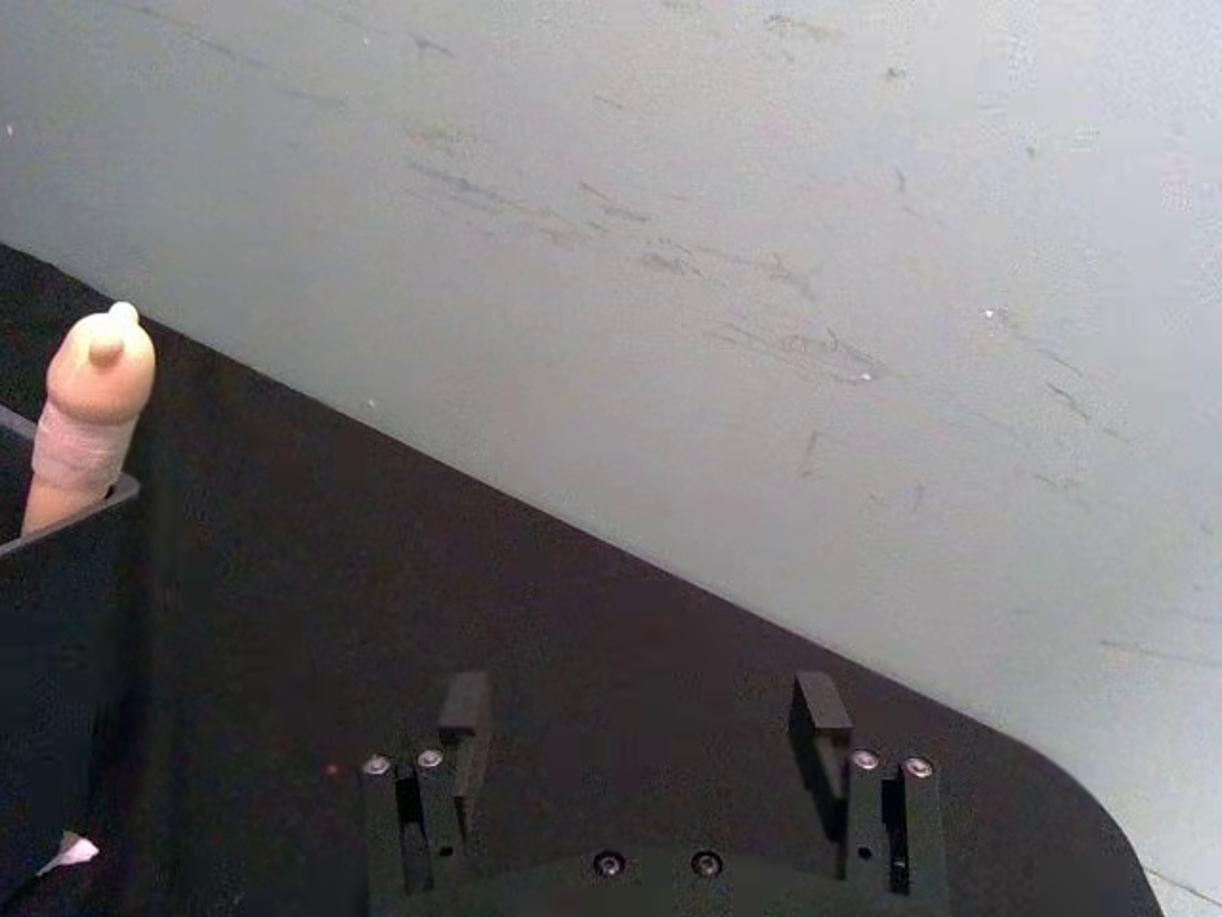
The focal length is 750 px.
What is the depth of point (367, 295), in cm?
44.8
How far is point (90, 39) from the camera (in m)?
0.441
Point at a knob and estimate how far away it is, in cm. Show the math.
Position in the image: (92, 413)
Edges: (73, 516), (114, 304)
Span in the image = √((114 − 73)² + (516 − 304)²) = 216 px
True span ≈ 4.5 cm
Distance = focal length × true span / span in the image = 750 × 4.5 / 216 = 15.6 cm
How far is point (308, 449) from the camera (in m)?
0.421
